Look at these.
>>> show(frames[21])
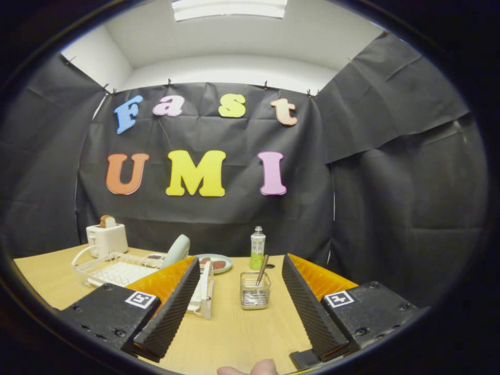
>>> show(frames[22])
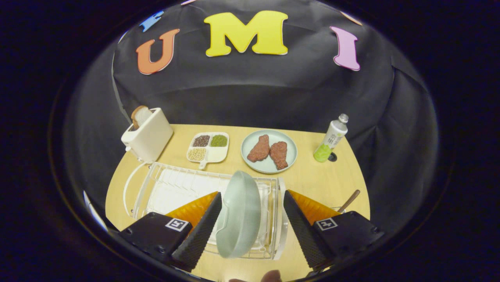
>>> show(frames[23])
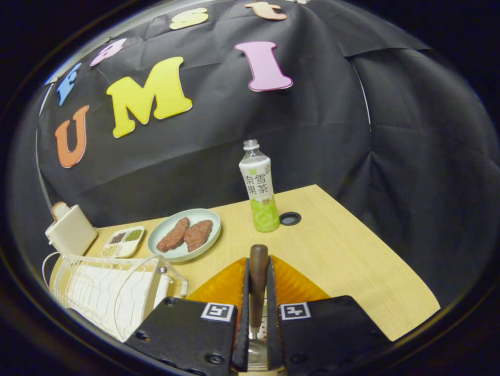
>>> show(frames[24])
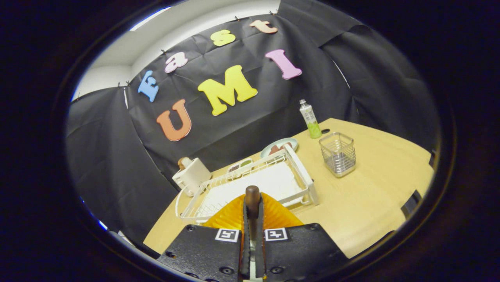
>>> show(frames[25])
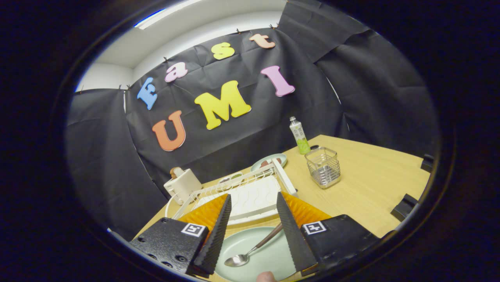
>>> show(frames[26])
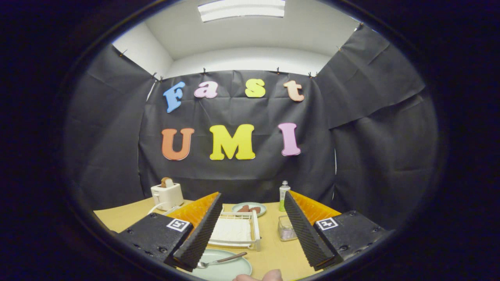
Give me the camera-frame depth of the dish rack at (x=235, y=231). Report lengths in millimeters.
I'd say 377 millimeters.
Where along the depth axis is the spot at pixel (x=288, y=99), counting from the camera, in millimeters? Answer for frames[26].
About 1079 millimeters from the camera.
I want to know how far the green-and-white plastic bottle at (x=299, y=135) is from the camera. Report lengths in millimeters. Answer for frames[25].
Around 579 millimeters.
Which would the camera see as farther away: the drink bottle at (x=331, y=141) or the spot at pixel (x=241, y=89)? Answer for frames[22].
The spot at pixel (x=241, y=89) is further.
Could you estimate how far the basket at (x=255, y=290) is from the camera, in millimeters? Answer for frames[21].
Somewhere near 336 millimeters.
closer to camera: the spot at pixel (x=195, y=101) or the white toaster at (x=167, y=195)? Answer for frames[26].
Should be the white toaster at (x=167, y=195).
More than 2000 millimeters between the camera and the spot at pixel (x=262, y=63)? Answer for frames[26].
nope
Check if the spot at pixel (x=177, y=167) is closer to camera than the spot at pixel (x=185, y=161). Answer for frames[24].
nope
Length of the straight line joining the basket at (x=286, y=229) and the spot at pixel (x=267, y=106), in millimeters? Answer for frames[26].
Roughly 1037 millimeters.
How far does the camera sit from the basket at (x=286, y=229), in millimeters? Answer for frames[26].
Somewhere near 316 millimeters.
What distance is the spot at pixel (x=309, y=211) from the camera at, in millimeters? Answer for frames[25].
The camera is 90 millimeters from the spot at pixel (x=309, y=211).
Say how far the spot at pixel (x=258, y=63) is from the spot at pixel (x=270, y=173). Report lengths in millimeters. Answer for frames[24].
833 millimeters or so.
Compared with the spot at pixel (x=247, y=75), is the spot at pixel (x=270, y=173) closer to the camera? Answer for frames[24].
yep
